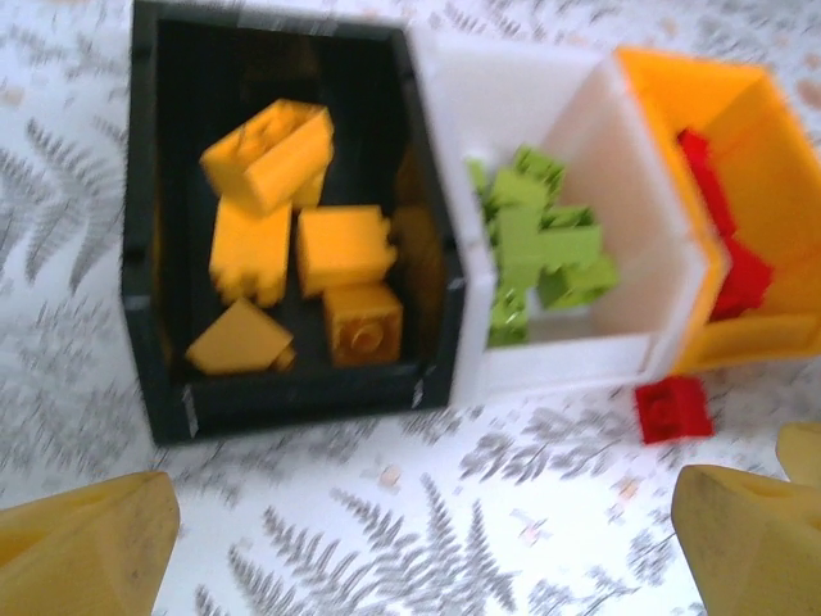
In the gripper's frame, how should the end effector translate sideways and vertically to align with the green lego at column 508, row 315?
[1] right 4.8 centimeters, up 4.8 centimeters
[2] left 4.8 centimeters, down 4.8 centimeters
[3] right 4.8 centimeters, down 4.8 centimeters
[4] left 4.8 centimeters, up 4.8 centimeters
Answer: 3
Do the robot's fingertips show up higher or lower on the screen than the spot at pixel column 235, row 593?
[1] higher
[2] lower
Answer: 1
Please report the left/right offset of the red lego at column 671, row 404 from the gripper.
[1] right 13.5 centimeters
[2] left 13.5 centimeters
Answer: 1
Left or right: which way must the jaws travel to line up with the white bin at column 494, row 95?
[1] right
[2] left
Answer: 1
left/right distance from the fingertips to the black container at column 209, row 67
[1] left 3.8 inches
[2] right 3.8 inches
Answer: 1
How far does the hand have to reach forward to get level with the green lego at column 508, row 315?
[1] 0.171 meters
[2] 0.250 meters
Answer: 1
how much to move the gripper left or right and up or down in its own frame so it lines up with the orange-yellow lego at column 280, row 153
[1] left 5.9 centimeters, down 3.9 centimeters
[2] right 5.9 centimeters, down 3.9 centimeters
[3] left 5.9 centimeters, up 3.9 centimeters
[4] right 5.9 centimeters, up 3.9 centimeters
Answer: 3
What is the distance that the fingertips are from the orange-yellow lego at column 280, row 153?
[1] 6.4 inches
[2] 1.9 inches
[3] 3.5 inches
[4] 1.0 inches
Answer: 1
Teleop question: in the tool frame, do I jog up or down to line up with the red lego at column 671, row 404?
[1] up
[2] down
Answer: 2
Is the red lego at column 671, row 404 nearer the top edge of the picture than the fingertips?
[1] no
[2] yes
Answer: 2
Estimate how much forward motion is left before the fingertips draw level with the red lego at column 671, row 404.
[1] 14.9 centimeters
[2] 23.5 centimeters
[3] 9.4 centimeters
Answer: 1
